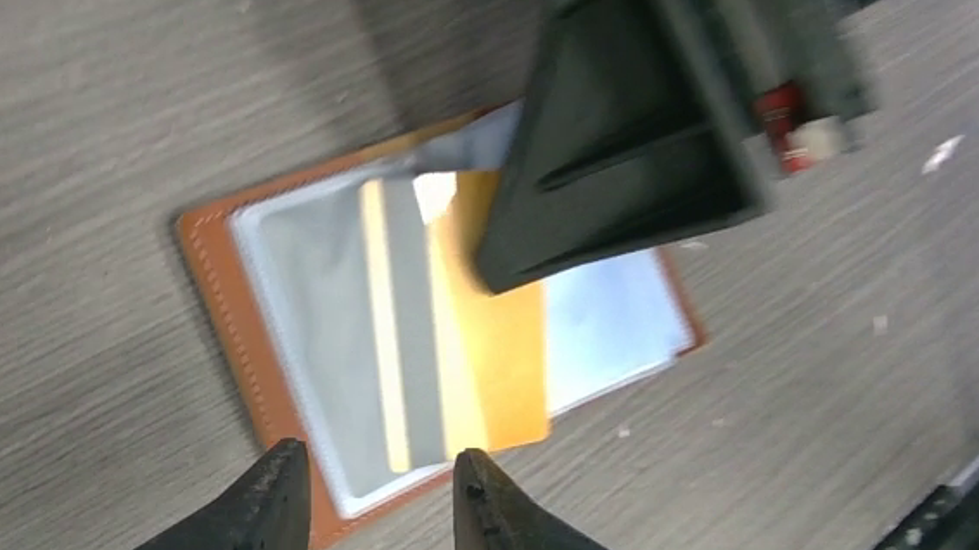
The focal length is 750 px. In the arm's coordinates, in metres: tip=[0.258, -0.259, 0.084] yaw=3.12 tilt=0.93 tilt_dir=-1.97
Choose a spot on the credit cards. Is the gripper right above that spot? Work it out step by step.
Credit cards: at (332, 339)
Going straight down, the gripper lands at: (278, 428)
Gap right in the image ≈ 0.014 m
Gap up in the image ≈ 0.024 m
Image right, in the arm's axes = (cos(yaw), sin(yaw)) = (cos(3.12), sin(3.12)) = (-1.000, 0.022)
Image up, in the arm's axes = (-sin(yaw), cos(yaw)) = (-0.022, -1.000)
Move = gap right * image right + gap up * image up = 0.014 * (-1.000, 0.022) + 0.024 * (-0.022, -1.000) = (-0.015, -0.024) m
Target = tip + move = (0.258, -0.259) + (-0.015, -0.024) = (0.243, -0.283) m
Distance to move = sqrt((-0.015)^2 + (-0.024)^2) = 0.028 m
Lined up (within 0.02 m)? 0.028 >= 0.02, so no
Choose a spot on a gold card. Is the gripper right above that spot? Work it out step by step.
Gold card: at (502, 357)
Going straight down, the gripper lands at: (278, 428)
Gap right in the image ≈ 0.068 m
Gap up in the image ≈ 0.019 m
Image right, in the arm's axes = (cos(yaw), sin(yaw)) = (cos(3.12), sin(3.12)) = (-1.000, 0.022)
Image up, in the arm's axes = (-sin(yaw), cos(yaw)) = (-0.022, -1.000)
Move = gap right * image right + gap up * image up = 0.068 * (-1.000, 0.022) + 0.019 * (-0.022, -1.000) = (-0.068, -0.018) m
Target = tip + move = (0.258, -0.259) + (-0.068, -0.018) = (0.190, -0.277) m
Distance to move = sqrt((-0.068)^2 + (-0.018)^2) = 0.070 m
Lined up (within 0.02 m)? 0.070 >= 0.02, so no
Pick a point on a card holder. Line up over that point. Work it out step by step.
Card holder: at (217, 305)
Going straight down, the gripper lands at: (278, 428)
Gap right in the image ≈ -0.017 m
Gap up in the image ≈ 0.034 m
Image right, in the arm's axes = (cos(yaw), sin(yaw)) = (cos(3.12), sin(3.12)) = (-1.000, 0.022)
Image up, in the arm's axes = (-sin(yaw), cos(yaw)) = (-0.022, -1.000)
Move = gap right * image right + gap up * image up = -0.017 * (-1.000, 0.022) + 0.034 * (-0.022, -1.000) = (0.016, -0.034) m
Target = tip + move = (0.258, -0.259) + (0.016, -0.034) = (0.274, -0.293) m
Distance to move = sqrt(0.016^2 + (-0.034)^2) = 0.038 m
Lined up before the move (within 0.02 m)? 0.038 >= 0.02, so no
